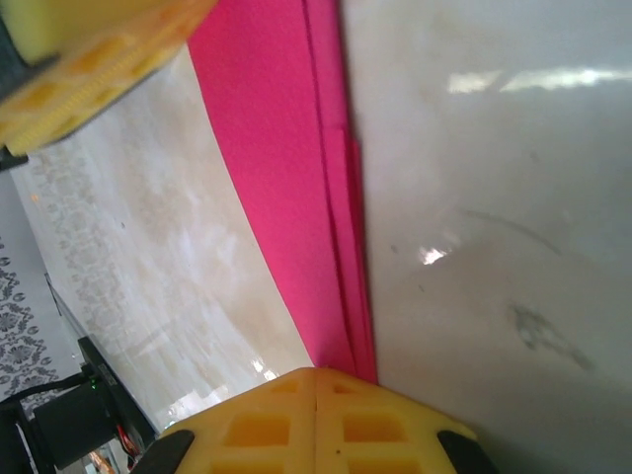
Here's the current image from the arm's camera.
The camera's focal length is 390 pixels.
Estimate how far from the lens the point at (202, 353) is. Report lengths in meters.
0.154 meters.
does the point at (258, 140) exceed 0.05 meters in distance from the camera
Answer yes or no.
Yes.
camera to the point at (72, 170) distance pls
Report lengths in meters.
0.221 meters.
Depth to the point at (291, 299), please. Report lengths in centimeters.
9.0 centimeters.
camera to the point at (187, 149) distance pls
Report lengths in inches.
4.2 inches.
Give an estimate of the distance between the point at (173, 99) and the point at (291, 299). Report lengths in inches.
2.5 inches.
